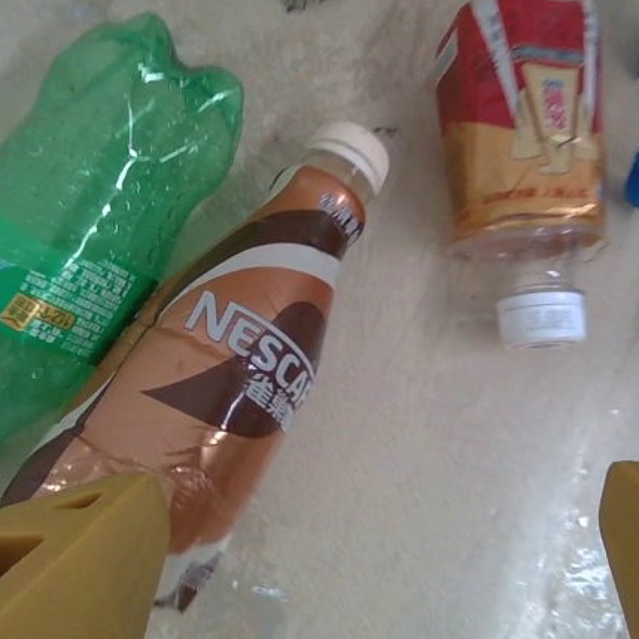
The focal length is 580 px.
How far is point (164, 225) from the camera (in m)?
0.178
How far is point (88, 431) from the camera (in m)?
0.148
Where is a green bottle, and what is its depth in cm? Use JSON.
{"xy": [43, 253], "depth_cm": 15.4}
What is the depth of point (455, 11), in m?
0.275
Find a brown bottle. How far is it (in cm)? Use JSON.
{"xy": [192, 401], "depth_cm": 14.9}
